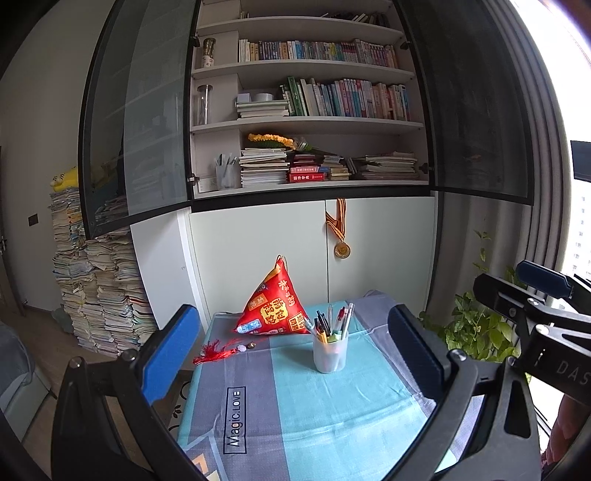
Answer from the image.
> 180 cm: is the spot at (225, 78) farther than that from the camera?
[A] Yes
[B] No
B
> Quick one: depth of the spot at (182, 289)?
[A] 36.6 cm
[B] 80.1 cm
B
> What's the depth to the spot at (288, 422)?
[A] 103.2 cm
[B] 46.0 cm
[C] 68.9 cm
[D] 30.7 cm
D
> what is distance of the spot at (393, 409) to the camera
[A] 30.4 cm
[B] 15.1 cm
A
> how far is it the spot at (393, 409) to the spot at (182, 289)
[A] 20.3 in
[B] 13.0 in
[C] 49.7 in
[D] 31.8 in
D
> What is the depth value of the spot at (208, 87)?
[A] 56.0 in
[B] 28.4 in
B
